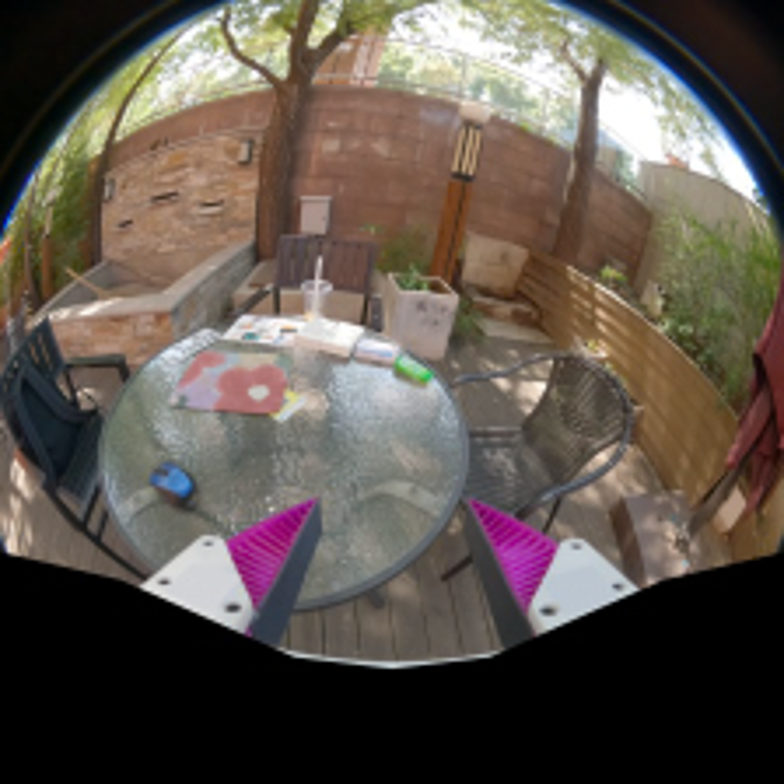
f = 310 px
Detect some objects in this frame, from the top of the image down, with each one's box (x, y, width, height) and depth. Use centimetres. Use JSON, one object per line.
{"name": "wooden lamp post", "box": [430, 102, 60, 182], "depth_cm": 210.6}
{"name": "white box", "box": [301, 196, 31, 38], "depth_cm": 278.9}
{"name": "brown wooden chair", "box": [231, 234, 151, 98], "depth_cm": 137.3}
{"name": "white planter", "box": [385, 273, 73, 87], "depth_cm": 203.7}
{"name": "clear plastic cup", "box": [301, 280, 31, 42], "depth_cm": 78.9}
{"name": "red floral placemat", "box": [172, 350, 115, 63], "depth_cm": 59.1}
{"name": "black wicker chair", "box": [452, 354, 182, 178], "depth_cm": 100.3}
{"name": "green plastic object", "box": [396, 354, 38, 28], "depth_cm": 71.9}
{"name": "blue computer mouse", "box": [150, 462, 46, 46], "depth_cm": 35.4}

